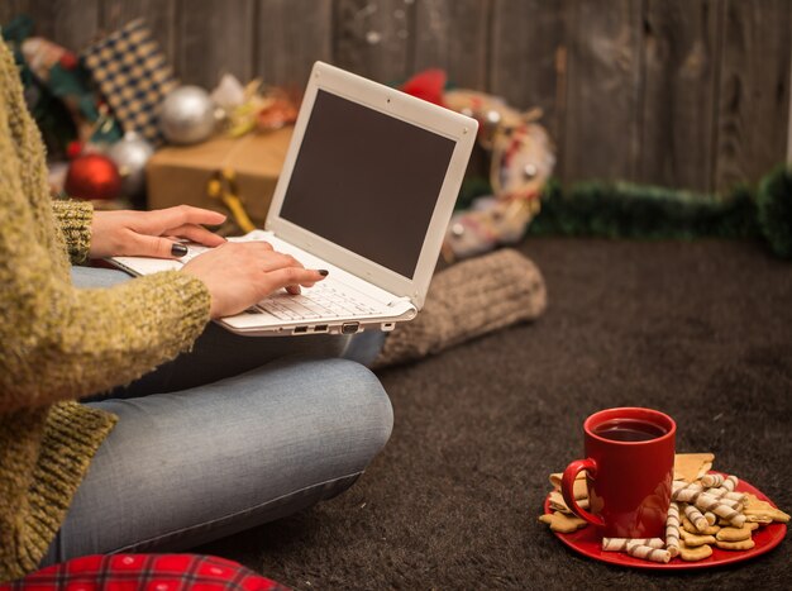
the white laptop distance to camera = 1.7 meters
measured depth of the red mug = 1.5 meters
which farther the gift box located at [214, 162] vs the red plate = The gift box
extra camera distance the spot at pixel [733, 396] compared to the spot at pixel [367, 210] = 0.3 meters
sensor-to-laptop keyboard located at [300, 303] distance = 1.5 meters
